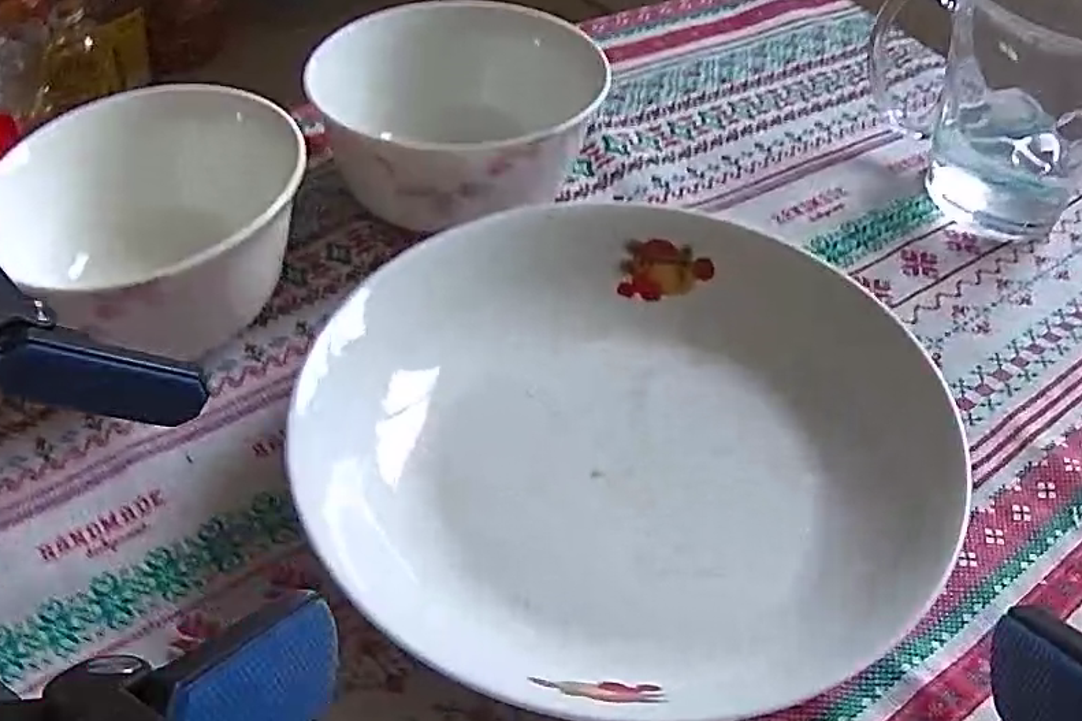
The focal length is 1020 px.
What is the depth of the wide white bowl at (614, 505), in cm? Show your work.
Real size ~ 18.0 cm
Opposite edges: (287, 435), (967, 495)
Size in pixels = sqrt((967 - 287)**2 + (495 - 435)**2) = 683 px
Distance = focal length * real size / size in pixels = 1020 * 18.0 / 683 = 26.9 cm
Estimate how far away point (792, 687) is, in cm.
22.3
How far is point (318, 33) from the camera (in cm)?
153.1
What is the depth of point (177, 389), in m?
0.23
